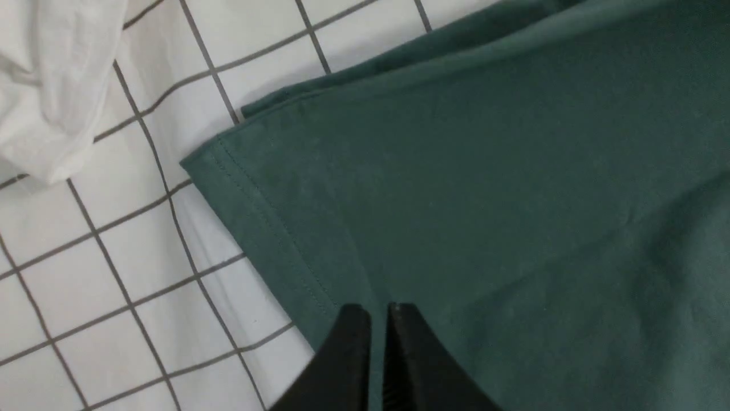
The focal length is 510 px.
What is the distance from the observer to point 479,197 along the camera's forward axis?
22.6cm

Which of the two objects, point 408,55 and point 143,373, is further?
point 143,373

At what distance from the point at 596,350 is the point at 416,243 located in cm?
9.2

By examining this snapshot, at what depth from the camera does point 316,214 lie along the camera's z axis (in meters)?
0.237

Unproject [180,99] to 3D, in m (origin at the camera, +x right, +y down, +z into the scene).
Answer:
(-0.084, -0.051, 0.233)

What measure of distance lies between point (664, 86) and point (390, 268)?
0.450 feet

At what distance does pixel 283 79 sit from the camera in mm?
233

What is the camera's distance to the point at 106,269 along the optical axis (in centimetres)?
25.3

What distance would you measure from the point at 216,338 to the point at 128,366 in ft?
0.160

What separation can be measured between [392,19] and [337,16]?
0.024 meters

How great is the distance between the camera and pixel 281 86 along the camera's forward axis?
0.233 m

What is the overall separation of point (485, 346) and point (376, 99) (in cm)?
12.1

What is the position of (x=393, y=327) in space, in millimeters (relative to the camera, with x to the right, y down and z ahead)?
(5, 23, 101)

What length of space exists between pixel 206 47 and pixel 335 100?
6.3 centimetres

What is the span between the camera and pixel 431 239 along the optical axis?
0.232 metres

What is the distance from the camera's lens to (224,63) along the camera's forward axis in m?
0.234

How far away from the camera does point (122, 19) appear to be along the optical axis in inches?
8.92

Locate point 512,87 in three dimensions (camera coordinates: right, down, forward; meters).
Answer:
(0.061, -0.052, 0.218)

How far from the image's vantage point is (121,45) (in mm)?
237

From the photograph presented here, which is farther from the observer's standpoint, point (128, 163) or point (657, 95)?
point (128, 163)
